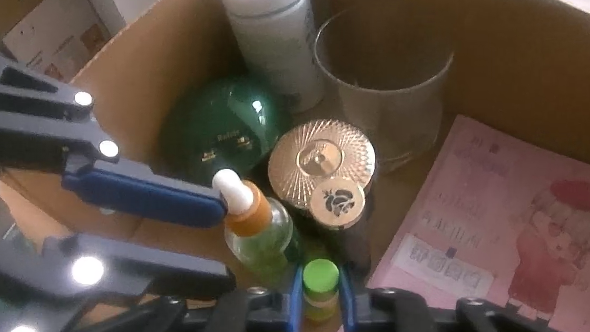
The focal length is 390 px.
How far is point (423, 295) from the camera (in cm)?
20.4
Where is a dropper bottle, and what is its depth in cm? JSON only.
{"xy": [262, 242], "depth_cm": 17.6}
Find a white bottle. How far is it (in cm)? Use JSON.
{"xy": [267, 15], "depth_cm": 20.9}
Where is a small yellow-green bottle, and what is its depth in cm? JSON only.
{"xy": [320, 287], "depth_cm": 13.2}
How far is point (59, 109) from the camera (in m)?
0.133
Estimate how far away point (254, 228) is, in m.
0.169
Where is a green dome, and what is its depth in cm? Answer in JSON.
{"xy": [227, 126], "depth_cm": 22.6}
